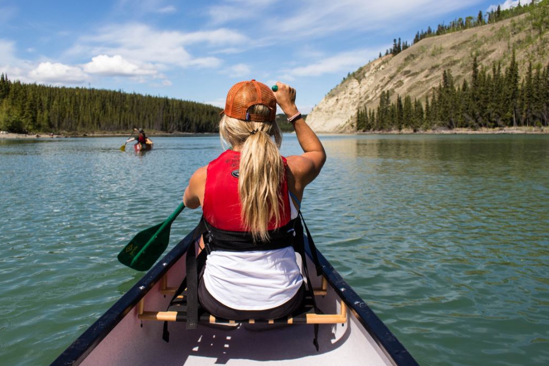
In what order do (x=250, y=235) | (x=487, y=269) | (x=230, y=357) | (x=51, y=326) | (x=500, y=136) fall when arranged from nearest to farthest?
1. (x=250, y=235)
2. (x=230, y=357)
3. (x=51, y=326)
4. (x=487, y=269)
5. (x=500, y=136)

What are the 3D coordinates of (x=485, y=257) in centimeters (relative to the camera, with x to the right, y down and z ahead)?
(398, 141, 786)

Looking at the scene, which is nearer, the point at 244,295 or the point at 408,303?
the point at 244,295

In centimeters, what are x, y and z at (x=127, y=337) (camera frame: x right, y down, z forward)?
(-112, 118, 316)

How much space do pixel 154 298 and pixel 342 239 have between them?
6069mm

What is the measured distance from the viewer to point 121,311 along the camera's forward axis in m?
2.94

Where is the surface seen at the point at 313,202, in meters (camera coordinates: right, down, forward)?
(1.29, 0.66, 13.77)

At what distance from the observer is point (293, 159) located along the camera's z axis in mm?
2996

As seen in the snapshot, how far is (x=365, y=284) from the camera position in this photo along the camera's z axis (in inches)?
259

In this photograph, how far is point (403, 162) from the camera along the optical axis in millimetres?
27690

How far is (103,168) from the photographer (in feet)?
81.1

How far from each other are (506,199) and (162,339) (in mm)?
13323

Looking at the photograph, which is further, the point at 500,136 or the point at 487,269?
the point at 500,136

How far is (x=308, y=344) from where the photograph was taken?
358cm

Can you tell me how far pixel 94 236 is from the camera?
9.47m

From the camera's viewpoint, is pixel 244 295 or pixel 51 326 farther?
pixel 51 326

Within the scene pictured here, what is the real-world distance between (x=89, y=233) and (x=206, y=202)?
8.01m

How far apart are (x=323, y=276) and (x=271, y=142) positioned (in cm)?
175

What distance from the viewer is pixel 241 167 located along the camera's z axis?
2.65 metres

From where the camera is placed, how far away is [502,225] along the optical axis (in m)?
10.4

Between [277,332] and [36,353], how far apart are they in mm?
2887

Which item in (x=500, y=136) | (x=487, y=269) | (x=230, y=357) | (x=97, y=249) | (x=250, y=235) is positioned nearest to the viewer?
(x=250, y=235)

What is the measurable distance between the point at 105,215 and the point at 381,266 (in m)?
7.96
